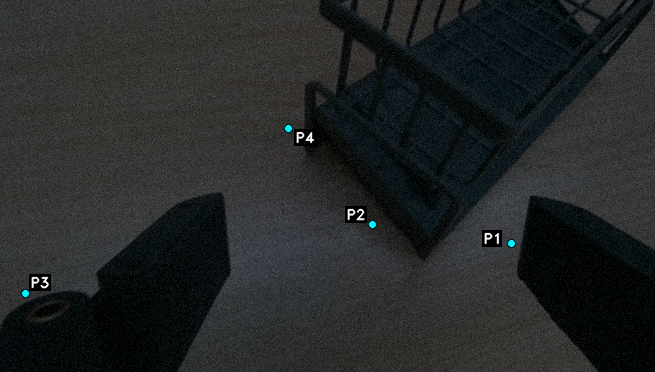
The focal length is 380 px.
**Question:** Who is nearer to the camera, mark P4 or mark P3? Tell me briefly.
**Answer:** Mark P3 is the nearer one.

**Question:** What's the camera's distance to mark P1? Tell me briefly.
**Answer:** About 22 cm.

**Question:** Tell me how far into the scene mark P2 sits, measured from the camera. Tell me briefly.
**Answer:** I'd estimate 21 cm.

